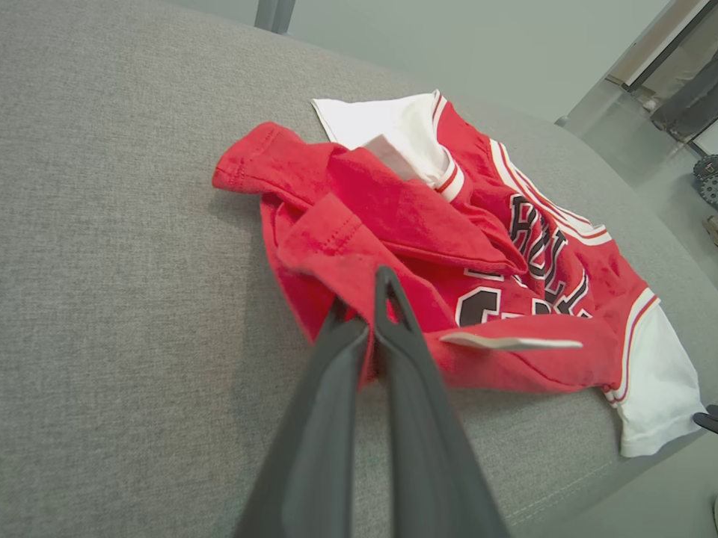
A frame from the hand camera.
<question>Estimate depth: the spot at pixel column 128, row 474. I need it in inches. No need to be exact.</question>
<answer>5</answer>
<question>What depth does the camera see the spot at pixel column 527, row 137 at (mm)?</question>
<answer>500</answer>
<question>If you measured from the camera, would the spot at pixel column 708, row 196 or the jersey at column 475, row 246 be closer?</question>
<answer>jersey at column 475, row 246</answer>
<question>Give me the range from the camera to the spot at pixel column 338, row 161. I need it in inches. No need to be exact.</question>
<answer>8</answer>
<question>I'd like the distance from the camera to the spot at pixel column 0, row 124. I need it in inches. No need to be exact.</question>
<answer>7</answer>
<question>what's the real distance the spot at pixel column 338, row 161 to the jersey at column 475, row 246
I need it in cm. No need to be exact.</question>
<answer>9</answer>
